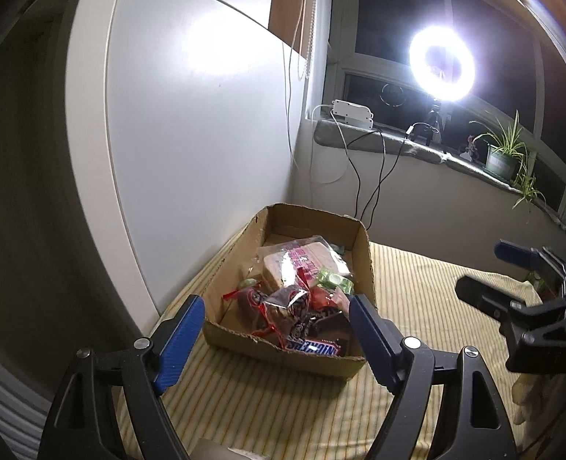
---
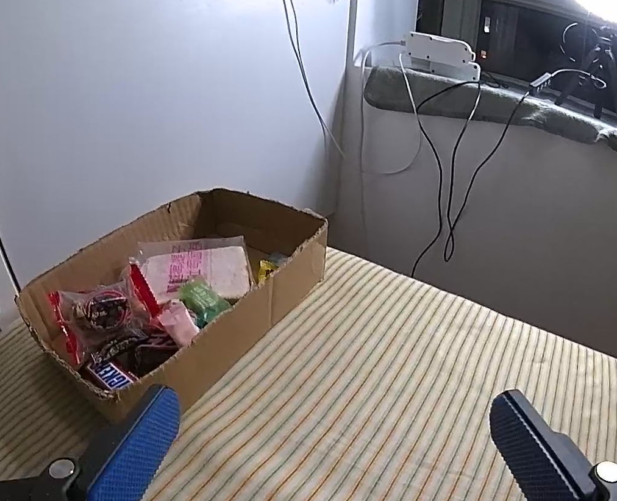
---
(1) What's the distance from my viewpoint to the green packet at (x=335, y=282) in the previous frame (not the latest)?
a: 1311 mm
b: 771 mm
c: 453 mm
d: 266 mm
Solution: d
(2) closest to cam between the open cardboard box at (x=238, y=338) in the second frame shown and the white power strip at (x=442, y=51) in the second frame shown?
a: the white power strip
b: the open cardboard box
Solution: b
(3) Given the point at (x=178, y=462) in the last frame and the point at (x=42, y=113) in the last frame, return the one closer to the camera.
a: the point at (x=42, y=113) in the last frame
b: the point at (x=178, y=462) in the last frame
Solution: b
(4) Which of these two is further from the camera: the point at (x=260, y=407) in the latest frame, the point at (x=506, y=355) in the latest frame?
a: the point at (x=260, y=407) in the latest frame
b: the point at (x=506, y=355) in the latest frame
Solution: b
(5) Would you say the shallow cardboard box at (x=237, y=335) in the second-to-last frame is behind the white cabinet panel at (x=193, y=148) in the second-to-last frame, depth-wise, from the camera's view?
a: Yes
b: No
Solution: b
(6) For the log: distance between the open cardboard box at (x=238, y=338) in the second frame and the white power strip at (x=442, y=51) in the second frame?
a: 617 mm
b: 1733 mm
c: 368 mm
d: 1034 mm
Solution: a
